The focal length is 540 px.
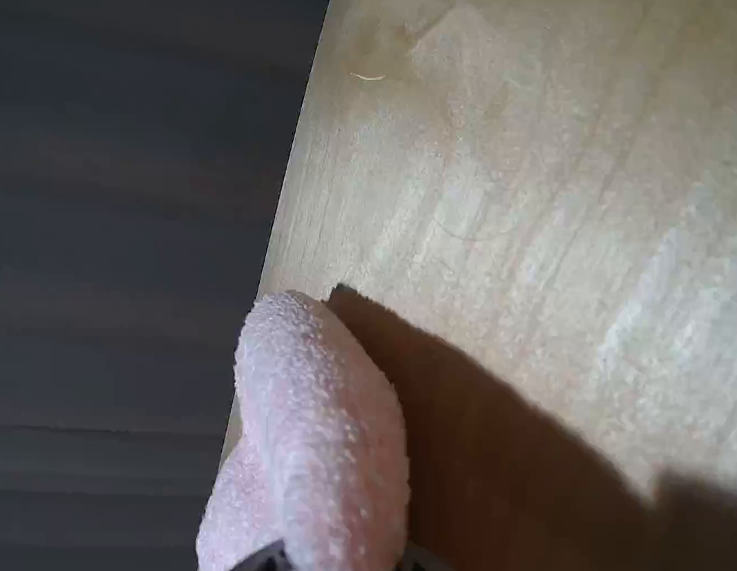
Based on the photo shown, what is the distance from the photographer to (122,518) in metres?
1.073

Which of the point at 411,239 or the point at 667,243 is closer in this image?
the point at 667,243

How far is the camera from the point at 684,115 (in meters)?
0.093

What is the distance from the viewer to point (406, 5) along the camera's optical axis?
0.198 m

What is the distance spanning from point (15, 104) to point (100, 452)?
0.646 meters

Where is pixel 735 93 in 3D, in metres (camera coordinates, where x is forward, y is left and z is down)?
(0.084, -0.059, -0.032)

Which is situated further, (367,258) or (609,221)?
(367,258)

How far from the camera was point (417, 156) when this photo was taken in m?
0.177

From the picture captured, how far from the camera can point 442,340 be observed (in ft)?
0.489

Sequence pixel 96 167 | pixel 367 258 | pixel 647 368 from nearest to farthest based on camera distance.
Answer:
pixel 647 368, pixel 367 258, pixel 96 167

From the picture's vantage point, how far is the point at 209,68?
2.490 feet

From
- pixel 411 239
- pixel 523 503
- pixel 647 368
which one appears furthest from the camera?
pixel 411 239

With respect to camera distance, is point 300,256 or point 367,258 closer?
point 367,258

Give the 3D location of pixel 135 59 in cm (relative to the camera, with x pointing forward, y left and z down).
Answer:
(71.9, 30.7, -30.8)

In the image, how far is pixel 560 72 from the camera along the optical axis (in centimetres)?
12.4

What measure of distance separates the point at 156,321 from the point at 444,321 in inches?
33.66

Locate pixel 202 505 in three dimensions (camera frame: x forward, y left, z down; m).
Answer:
(1.130, 0.375, 0.484)

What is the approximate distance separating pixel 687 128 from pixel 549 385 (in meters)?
0.054

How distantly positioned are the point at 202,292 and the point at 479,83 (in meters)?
0.828

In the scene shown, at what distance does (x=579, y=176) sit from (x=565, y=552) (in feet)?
0.250

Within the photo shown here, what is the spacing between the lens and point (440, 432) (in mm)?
143

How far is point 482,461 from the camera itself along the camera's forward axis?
126mm

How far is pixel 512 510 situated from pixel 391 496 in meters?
0.030
